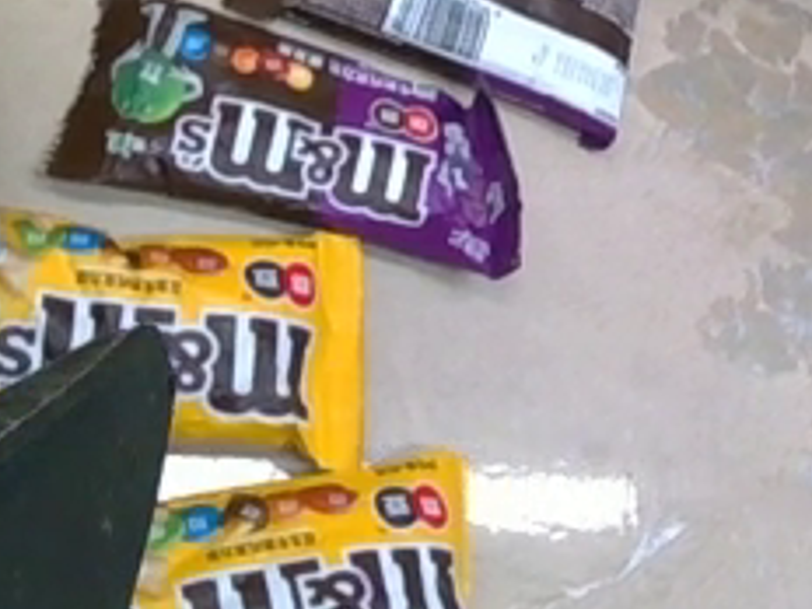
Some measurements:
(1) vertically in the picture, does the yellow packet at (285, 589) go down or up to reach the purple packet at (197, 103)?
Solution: up
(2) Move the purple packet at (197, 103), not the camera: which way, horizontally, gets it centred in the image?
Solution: right
